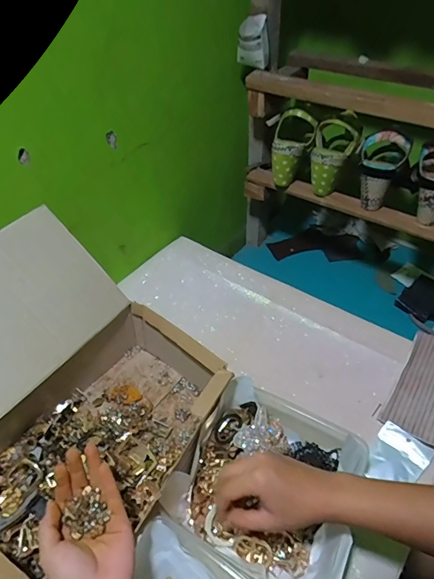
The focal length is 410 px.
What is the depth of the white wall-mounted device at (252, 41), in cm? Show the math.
Endpoints: (257, 14), (257, 69)
True size ≈ 10.2 cm
Size in the image = 69 - 14 = 55 px
Depth = focal length × true size / size in the image = 410 × 10.2 / 55 = 76.0 cm
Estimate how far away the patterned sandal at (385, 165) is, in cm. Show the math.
Endpoints: (402, 134), (362, 207)
True size ≈ 14.9 cm
Size in the image = √((402 - 362)² + (207 - 134)²) = 83 px
Depth = focal length × true size / size in the image = 410 × 14.9 / 83 = 73.6 cm
